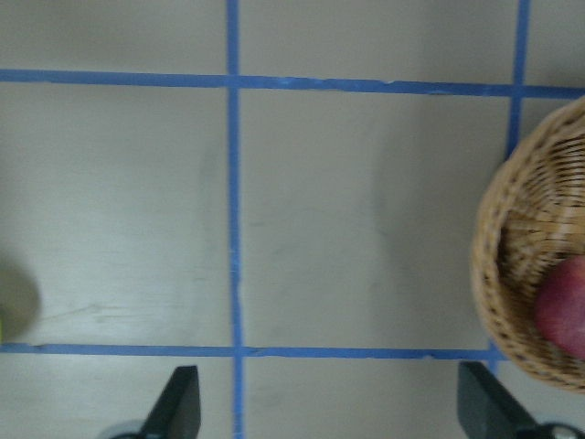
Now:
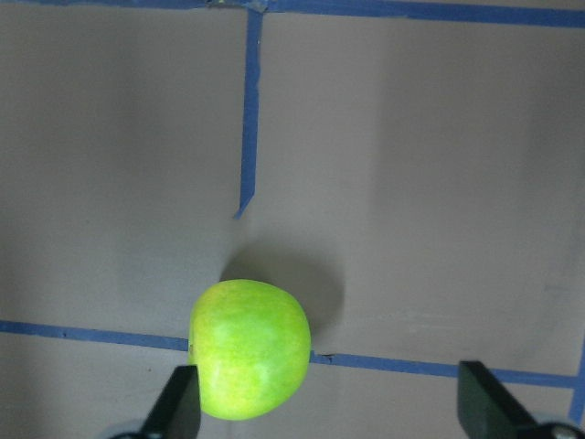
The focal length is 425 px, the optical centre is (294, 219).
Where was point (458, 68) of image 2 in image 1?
[57, 126]
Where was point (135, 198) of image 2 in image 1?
out of view
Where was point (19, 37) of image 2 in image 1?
out of view
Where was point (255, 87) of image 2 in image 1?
out of view
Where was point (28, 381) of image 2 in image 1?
out of view
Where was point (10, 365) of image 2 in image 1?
out of view
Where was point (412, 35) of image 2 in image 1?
[23, 106]
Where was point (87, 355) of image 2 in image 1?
out of view
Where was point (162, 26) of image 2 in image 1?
out of view
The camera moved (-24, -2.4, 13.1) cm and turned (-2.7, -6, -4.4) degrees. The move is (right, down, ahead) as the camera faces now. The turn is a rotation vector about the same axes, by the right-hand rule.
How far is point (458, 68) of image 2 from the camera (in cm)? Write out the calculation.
Match in image 1: (57, 126)
Lens distortion: small
Without the rotation = (57, 126) rotated by (2.7, 6, 4.4) degrees = (118, 94)
Parallax in x = 118 - 458 = -340 px
Pixels from centre = 118 - 294 = -176 px
Depth = (focal length * move right - pixels from centre * move ahead) / parallax = (425 * (-24) - (-176) * 13.1) / (-340) = (-10200 - (-2305.6)) / (-340) = -7894.4 / (-340) = 23.2 cm
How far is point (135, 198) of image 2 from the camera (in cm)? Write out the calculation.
Match in image 1: out of view, so can't triangulate
Depth ≈ 26.8 cm
